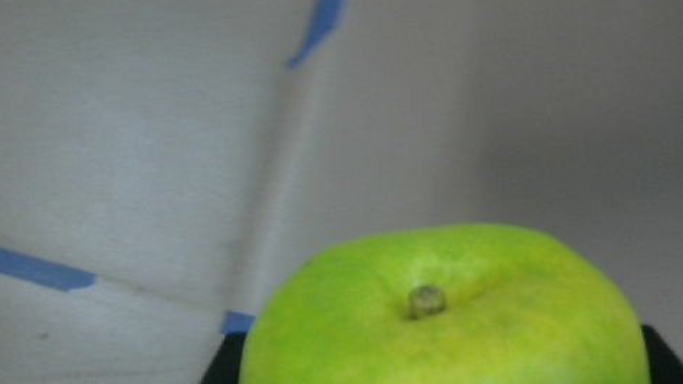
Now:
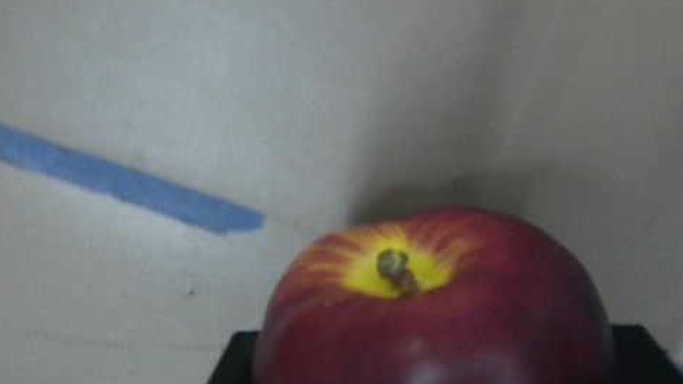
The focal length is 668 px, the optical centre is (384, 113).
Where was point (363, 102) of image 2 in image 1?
[158, 193]
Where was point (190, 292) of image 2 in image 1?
[43, 336]
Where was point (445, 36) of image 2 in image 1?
[208, 148]
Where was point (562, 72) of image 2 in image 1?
[284, 168]
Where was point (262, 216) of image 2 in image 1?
[93, 276]
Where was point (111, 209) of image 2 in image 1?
out of view
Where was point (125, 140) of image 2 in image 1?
out of view
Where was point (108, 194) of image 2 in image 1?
out of view
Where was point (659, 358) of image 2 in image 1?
on the gripper
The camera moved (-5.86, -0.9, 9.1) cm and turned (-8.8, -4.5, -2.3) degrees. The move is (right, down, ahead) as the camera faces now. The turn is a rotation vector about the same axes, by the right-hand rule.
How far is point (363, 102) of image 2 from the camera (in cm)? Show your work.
Same point in image 1: (158, 193)
Lens distortion: small
Corrected for the turn = (158, 193) rotated by (8.8, 4.5, 2.3) degrees = (215, 82)
Parallax in x = 215 − 363 = -148 px
Pixels from centre = 215 − 384 = -169 px
Depth = (focal length × move right − pixels from centre × move ahead) / parallax = (668 × (-5.86) − (-169) × 9.1) / (-148) = (-3914.48 − (-1537.9)) / (-148) = -2376.58 / (-148) = 16.1 cm
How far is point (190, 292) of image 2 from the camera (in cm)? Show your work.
Same point in image 1: (43, 336)
Lens distortion: small
Corrected for the turn = (43, 336) rotated by (8.8, 4.5, 2.3) degrees = (111, 209)
Parallax in y = 209 − 292 = -83 px
Pixels from centre = 209 − 113 = 96 px
Depth = (focal length × move down − pixels from centre × move ahead) / parallax = (668 × (-0.9) − 96 × 9.1) / (-83) = (-601.2 − 873.6) / (-83) = -1474.8 / (-83) = 17.8 cm
